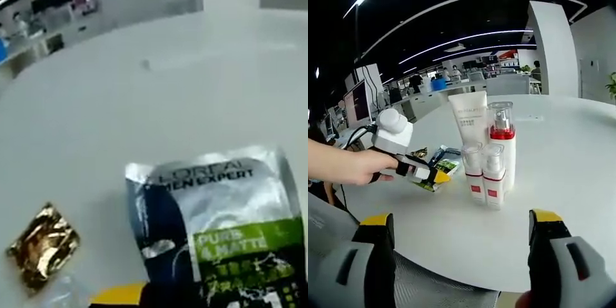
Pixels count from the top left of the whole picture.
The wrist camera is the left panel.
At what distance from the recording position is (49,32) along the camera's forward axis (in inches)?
81.35

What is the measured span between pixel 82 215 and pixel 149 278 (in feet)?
0.26

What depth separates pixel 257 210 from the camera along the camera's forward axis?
128 millimetres

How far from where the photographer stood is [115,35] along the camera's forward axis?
0.71 meters

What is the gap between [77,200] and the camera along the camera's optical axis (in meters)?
0.19

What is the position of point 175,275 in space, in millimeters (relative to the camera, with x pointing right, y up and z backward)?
(9, -65, -116)

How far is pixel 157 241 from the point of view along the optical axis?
133 mm

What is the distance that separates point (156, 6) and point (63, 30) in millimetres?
1280

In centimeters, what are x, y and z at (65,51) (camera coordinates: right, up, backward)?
(-34.1, 36.4, -75.3)

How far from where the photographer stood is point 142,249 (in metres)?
0.13

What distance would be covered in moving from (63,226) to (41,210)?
0.04 meters

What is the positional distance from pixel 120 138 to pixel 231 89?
141 millimetres

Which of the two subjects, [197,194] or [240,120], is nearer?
[197,194]

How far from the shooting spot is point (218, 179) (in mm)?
151

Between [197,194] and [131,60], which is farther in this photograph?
[131,60]

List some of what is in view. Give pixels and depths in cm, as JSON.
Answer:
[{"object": "gold foil sachet", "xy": [43, 243], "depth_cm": 16.3}, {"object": "white round table", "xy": [213, 98], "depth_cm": 25.5}]

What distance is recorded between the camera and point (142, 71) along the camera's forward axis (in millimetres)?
367

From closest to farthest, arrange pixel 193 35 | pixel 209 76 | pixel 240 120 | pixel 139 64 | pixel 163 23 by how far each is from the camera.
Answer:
pixel 240 120 → pixel 209 76 → pixel 139 64 → pixel 193 35 → pixel 163 23
